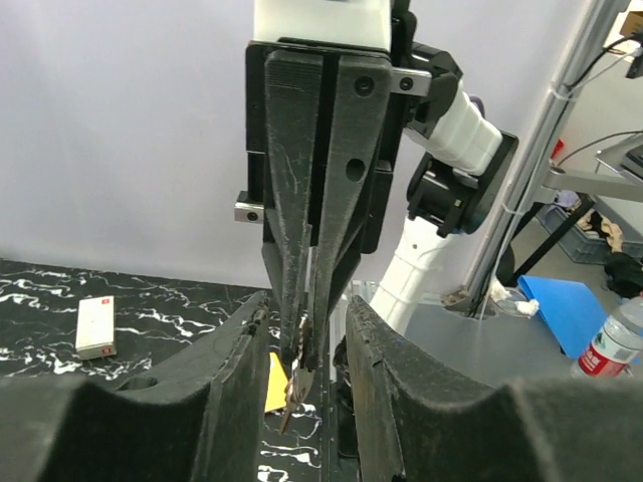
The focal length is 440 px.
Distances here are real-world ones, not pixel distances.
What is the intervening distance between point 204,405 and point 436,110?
0.967 feet

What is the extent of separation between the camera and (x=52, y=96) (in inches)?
27.40

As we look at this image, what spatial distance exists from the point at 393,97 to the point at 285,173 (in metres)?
0.061

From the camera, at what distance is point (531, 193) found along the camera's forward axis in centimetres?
76.4

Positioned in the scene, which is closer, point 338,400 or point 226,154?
point 338,400

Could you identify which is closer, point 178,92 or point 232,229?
point 178,92

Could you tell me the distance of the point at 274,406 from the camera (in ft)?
2.182

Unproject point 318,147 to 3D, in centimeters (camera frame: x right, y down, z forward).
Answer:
(-0.1, -3.9, 18.3)

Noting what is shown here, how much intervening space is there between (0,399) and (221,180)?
30.40 inches

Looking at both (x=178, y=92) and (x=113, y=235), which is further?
(x=113, y=235)

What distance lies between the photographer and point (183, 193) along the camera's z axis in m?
0.795

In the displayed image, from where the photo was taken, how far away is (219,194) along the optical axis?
0.796 meters

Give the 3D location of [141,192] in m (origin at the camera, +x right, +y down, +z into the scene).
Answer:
(-0.334, -0.090, 0.797)

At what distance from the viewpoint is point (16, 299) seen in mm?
775

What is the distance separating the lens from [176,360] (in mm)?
83

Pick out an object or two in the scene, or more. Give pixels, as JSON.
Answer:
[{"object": "key", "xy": [300, 380]}]

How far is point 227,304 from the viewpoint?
2.761 feet

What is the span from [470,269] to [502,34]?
0.448 metres
